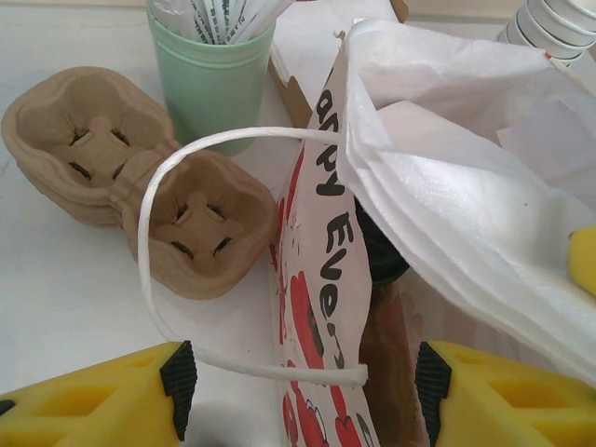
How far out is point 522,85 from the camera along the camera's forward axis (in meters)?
0.20

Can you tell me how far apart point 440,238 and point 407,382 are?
0.847 ft

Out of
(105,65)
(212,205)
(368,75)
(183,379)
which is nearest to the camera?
(183,379)

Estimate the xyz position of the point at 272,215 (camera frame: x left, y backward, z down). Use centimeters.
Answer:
(2.2, -30.5, -0.6)

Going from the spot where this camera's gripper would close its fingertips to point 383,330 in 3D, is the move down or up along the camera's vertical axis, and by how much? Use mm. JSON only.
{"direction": "down", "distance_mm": 64}

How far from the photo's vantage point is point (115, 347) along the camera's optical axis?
1.048ft

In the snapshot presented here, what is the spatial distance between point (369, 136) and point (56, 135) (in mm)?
286

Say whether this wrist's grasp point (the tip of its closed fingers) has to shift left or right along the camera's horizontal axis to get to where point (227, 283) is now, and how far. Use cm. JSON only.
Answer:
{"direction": "left", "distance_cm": 5.5}

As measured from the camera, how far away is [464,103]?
21.1 cm

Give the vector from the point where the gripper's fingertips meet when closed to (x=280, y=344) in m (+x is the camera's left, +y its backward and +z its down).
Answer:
(0.018, -0.245, 0.077)

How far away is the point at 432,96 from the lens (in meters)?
0.20

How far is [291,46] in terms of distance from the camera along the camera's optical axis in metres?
0.45

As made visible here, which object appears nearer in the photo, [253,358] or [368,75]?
[368,75]

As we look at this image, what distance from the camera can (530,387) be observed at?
0.228ft

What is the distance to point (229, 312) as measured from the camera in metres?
0.35

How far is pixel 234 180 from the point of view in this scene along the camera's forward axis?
30.6cm

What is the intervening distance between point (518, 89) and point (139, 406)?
226 mm

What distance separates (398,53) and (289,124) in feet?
0.96

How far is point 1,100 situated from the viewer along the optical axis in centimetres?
38.9

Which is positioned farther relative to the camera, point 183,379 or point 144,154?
point 144,154

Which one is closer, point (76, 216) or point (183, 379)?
point (183, 379)

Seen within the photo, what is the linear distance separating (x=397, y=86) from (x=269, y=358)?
0.26 m

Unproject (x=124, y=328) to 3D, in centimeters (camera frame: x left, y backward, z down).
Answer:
(15.7, -32.7, 9.5)

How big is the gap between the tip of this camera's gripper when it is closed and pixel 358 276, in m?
0.04

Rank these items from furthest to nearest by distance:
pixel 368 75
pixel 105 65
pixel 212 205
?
pixel 105 65 > pixel 212 205 > pixel 368 75

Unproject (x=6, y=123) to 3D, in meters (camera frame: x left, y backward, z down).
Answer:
(0.210, -0.261, -0.072)

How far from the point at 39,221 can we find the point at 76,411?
0.35 metres
